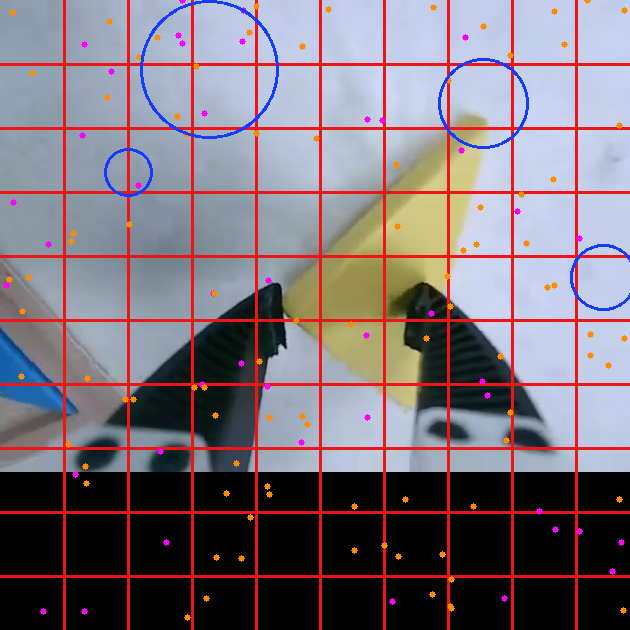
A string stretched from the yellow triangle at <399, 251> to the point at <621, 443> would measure one hundred thirty-three millimetres.
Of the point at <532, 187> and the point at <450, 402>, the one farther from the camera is the point at <532, 187>.
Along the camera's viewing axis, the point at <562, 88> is one hundred fifteen millimetres out.
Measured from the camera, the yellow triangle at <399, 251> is one hundred thirty-two millimetres away.
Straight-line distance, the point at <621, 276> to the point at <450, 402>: ninety-three millimetres.
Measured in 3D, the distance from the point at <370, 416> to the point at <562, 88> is one hundred thirty-five millimetres.
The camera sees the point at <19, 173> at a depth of one hundred thirty-five millimetres.
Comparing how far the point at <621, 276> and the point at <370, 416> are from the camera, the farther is the point at <370, 416>.
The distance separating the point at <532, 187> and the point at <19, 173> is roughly one hundred fifty-one millimetres.
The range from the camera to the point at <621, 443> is one hundred seventy-six millimetres.
